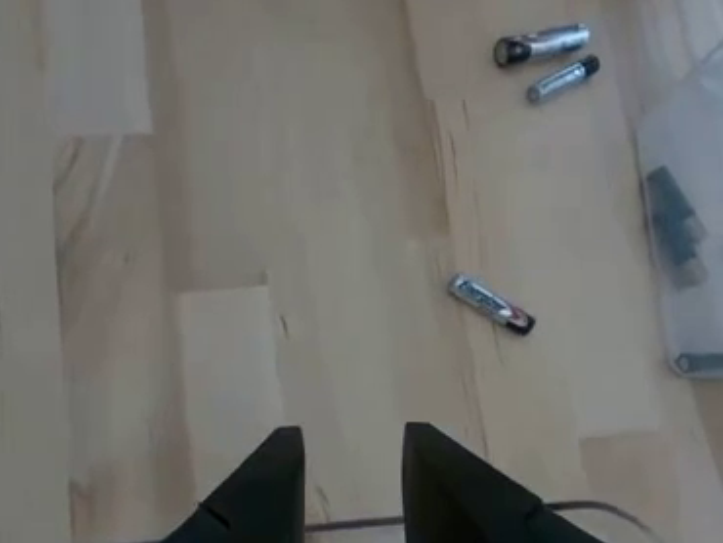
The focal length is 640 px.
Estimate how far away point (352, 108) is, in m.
0.317
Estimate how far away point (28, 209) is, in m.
0.282
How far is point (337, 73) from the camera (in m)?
0.319
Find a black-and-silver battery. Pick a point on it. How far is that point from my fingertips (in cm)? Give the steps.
Where the fingertips would meet: pixel (343, 447), depth ~ 10.9 cm
Black-and-silver battery: pixel (466, 288), depth ~ 29.9 cm
Ahead = object depth - fingertip depth = 29.9 - 10.9 = 19.0 cm
Right of the fingertips ~ 7.6 cm
Down from the fingertips ~ -4.3 cm
Straight-line distance = sqrt(ahead**2 + right**2 + down**2) = sqrt(19.0**2 + 7.6**2 + (-4.3)**2) = 20.9 cm
